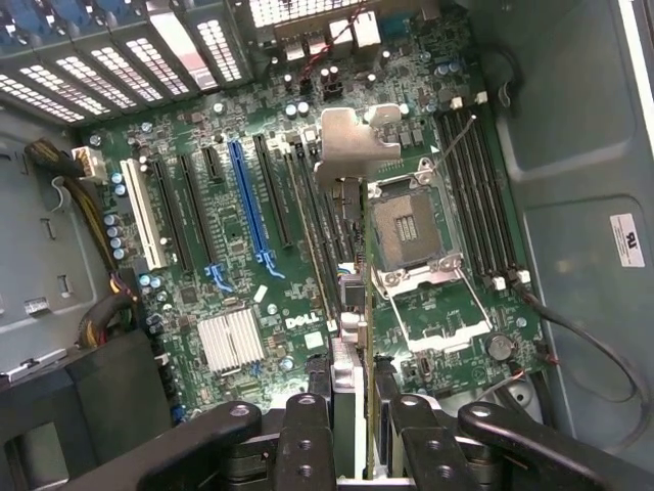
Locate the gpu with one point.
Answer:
(349,381)

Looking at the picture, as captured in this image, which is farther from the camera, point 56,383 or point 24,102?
point 24,102

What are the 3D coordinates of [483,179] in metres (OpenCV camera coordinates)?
(0.127, -0.057, 0.323)

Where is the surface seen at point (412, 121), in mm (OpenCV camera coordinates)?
(69, -103, 321)

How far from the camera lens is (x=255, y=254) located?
12.33 inches

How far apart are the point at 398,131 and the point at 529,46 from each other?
0.341 ft

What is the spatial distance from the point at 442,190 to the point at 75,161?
0.27 meters

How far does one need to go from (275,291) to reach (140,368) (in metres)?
0.11

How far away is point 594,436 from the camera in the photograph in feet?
0.98

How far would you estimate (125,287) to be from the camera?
0.28 meters

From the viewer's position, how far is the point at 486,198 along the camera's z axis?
0.32 metres

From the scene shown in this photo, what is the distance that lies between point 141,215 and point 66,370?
13.3 centimetres

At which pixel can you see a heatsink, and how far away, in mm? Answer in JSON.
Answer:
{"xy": [230, 339], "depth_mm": 315}

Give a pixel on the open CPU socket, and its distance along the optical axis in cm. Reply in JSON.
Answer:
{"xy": [409, 219], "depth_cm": 32.3}

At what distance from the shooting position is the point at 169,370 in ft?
1.05

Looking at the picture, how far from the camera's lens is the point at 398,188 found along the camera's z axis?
321mm

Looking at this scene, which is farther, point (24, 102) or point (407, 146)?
point (407, 146)

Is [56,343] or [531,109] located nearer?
[56,343]

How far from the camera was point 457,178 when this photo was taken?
321mm

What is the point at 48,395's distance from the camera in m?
0.20
